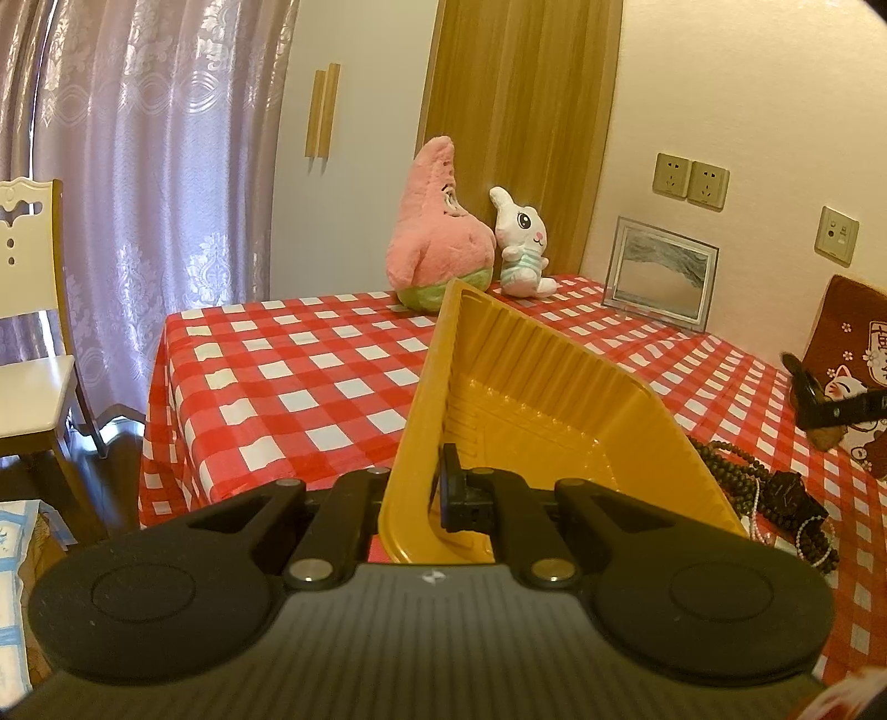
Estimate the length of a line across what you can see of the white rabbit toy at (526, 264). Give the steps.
Real size: about 15.5 cm
Opposite edges: (519, 205), (530, 297)
Apparent size = sqrt((530 - 519)^2 + (297 - 205)^2) = 93 px
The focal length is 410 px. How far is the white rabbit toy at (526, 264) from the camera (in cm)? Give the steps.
Depth = focal length * real size / apparent size = 410 * 15.5 / 93 = 68.3 cm
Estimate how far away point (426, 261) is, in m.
0.513
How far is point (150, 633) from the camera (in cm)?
3.7
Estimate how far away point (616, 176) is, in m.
0.819
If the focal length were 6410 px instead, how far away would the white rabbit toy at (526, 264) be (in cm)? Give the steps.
Depth = focal length * real size / apparent size = 6410 * 15.5 / 93 = 1068.3 cm
